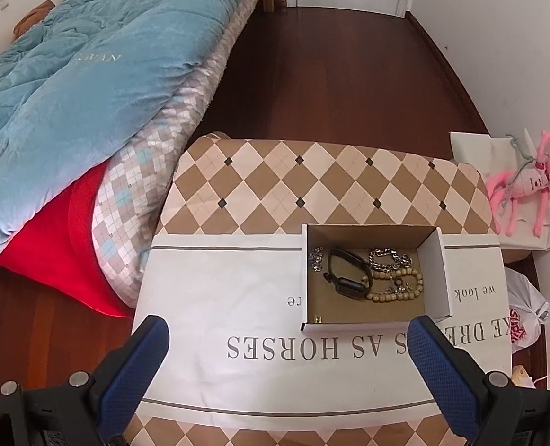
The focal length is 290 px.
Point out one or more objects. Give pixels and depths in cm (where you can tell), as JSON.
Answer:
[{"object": "small open cardboard box", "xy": [438, 276], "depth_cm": 32.2}, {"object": "black wristband", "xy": [346, 278], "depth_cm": 35.0}, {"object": "blue quilt", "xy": [85, 78], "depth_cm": 38.3}, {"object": "table", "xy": [265, 205], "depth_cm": 44.3}, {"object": "wooden bead bracelet", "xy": [398, 290]}, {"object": "silver chain", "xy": [388, 257]}]

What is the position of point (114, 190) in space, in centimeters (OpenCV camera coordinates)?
(-26.8, -5.6, 43.2)

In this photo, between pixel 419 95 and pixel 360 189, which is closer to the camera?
pixel 360 189

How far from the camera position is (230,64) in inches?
54.43

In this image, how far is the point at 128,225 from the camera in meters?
0.43

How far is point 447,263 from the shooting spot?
38.3 cm

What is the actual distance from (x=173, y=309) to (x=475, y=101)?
1492 millimetres

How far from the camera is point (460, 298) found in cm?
35.6

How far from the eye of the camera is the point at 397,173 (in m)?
0.46

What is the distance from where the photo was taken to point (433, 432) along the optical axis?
10.61 inches

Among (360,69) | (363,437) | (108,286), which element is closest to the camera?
(363,437)

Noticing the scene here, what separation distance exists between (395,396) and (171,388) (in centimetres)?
29.4

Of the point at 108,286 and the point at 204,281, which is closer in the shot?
the point at 204,281

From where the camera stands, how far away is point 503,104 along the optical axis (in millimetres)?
856

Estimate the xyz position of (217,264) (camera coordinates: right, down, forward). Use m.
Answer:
(-0.082, 0.059, 0.402)

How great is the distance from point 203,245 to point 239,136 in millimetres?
800

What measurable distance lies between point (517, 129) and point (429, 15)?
1199 millimetres

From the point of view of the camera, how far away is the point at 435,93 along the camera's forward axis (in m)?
1.25
